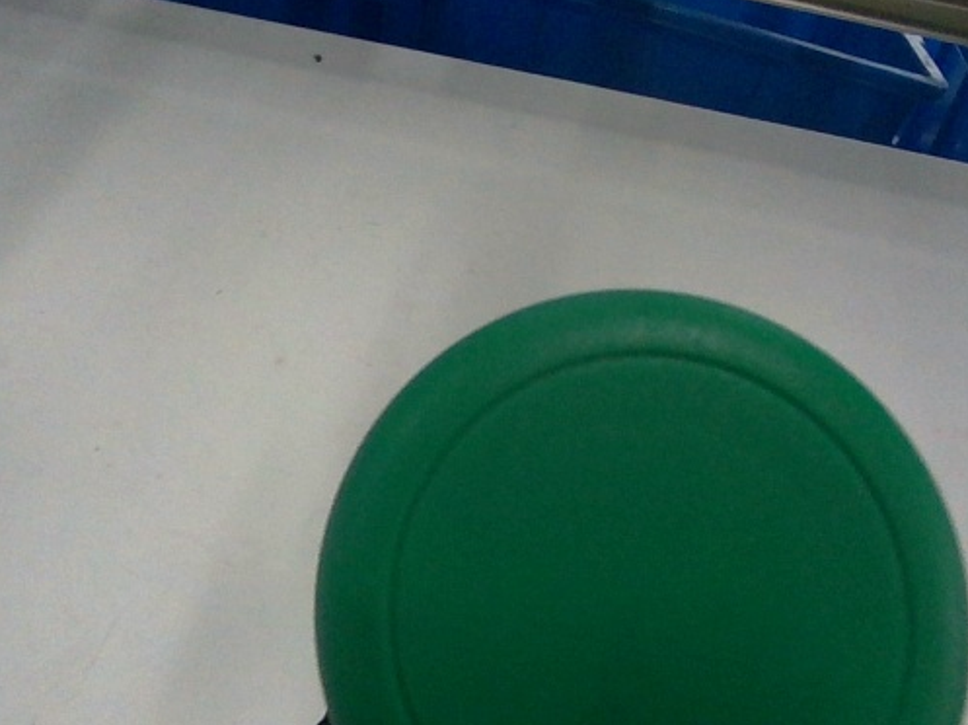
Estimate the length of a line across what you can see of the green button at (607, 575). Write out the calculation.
True span ≈ 5.8 cm
Opposite edges: (318, 575), (965, 575)
Apparent span = 965 − 318 = 647 px
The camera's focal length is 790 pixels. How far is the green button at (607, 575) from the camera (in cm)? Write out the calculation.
Depth = focal length × true span / apparent span = 790 × 5.8 / 647 = 7.1 cm
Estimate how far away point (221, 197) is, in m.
0.352
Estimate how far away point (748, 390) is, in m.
0.069
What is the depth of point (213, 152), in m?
0.369
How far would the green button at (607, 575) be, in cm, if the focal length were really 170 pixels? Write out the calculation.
Depth = focal length × true span / apparent span = 170 × 5.8 / 647 = 1.5 cm
